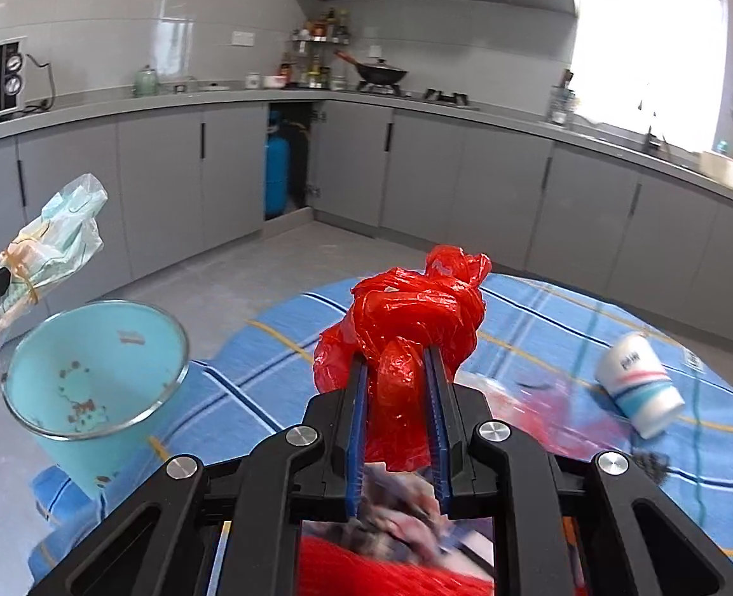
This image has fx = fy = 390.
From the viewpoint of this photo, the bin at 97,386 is 17 inches away.
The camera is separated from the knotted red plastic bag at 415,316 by 5 inches.
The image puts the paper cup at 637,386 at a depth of 11 inches.
